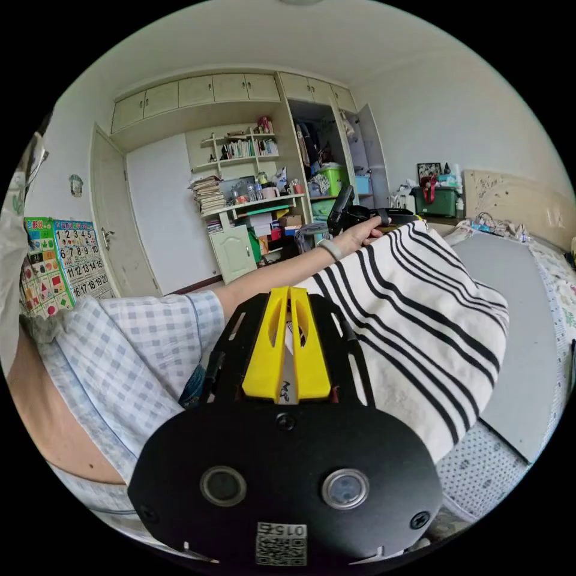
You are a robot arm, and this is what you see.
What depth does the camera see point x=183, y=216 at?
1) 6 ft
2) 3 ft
1
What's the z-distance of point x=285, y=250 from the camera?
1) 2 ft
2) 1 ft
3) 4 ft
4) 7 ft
4
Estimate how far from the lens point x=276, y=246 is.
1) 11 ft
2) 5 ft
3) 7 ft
3
